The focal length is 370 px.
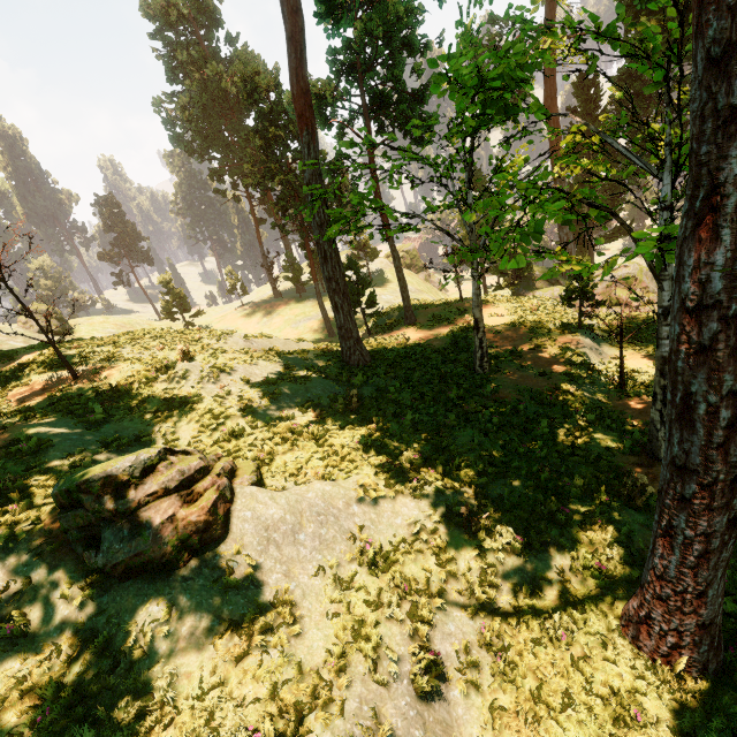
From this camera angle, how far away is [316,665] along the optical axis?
5.86 meters

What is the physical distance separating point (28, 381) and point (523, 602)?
56.2ft

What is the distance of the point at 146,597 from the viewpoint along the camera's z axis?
6.29m

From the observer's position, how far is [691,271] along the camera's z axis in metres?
3.70

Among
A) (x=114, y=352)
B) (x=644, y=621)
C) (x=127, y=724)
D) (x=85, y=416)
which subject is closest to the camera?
(x=127, y=724)

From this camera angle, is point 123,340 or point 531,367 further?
point 123,340

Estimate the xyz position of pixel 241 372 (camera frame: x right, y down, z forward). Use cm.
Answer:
(-496, 16, 1435)

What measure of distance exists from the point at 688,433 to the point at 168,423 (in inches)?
473

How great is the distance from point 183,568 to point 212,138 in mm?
51700

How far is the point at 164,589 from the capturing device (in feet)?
20.9

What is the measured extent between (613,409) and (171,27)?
57959 mm

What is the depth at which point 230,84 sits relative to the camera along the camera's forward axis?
136ft

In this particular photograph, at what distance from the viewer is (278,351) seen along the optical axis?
60.1 feet

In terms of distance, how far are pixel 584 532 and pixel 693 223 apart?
22.7 ft

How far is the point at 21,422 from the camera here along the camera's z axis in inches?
423

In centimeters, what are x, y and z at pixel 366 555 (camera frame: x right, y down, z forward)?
(-4, 392, 773)

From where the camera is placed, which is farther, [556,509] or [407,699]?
[556,509]

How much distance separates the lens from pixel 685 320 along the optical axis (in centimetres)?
389

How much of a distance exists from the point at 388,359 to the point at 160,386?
935 cm

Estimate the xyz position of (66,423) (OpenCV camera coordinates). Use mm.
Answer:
(-8754, 1584, 10672)

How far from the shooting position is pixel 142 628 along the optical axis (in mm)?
5992

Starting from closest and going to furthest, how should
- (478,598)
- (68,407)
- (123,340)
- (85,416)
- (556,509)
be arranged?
1. (478,598)
2. (556,509)
3. (85,416)
4. (68,407)
5. (123,340)

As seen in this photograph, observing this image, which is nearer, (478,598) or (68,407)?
(478,598)
